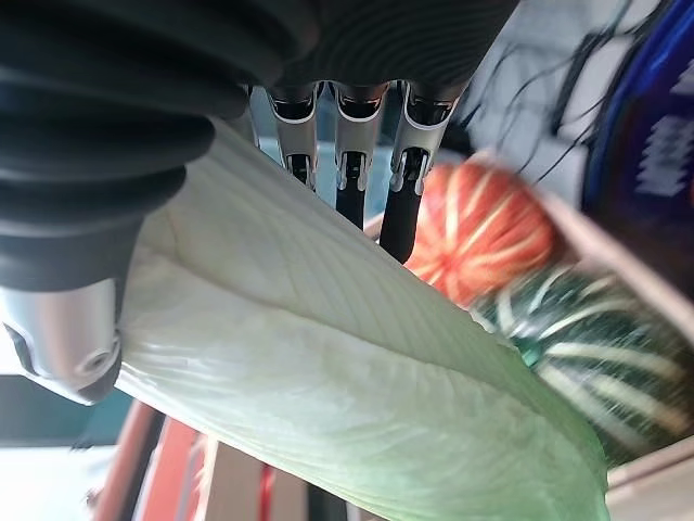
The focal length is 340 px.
Input: I want to know how far the surface at [256, 427] is from the camera.
A. 10.8 centimeters
B. 6.5 centimeters
Output: A
Input: Find the distance between the surface at [320, 269] and the camera.
A. 10.0 centimeters
B. 5.5 centimeters
C. 3.0 centimeters
Output: A
Input: What is the distance between the surface at [312, 396] and the surface at [434, 465], measured point to point?
A. 10.7 centimeters
B. 5.1 centimeters
Output: B
Input: Judging from the image, how far is the surface at [256, 427] from the surface at [233, 217]?
A. 6.6 centimeters
B. 31.6 centimeters
C. 14.4 centimeters
Output: A
Input: What's the camera depth reading for the surface at [233, 217]?
A. 5.9 centimeters
B. 8.6 centimeters
C. 12.6 centimeters
Output: B
